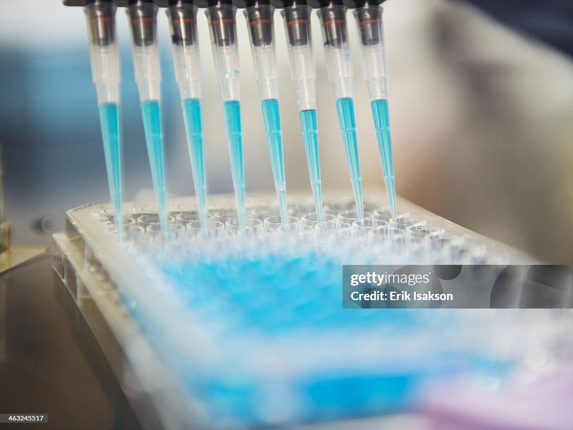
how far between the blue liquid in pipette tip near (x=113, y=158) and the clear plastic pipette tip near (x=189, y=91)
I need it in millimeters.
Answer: Around 22mm.
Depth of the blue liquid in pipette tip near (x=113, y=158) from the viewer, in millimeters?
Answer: Around 173mm.
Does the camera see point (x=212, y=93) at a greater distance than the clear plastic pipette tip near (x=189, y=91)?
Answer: Yes.
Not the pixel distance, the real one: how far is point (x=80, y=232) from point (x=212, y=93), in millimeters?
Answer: Around 53mm.
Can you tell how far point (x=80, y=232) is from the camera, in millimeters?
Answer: Around 183mm.
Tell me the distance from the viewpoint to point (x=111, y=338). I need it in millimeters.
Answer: Around 164mm.
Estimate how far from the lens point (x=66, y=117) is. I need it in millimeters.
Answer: Around 194mm.
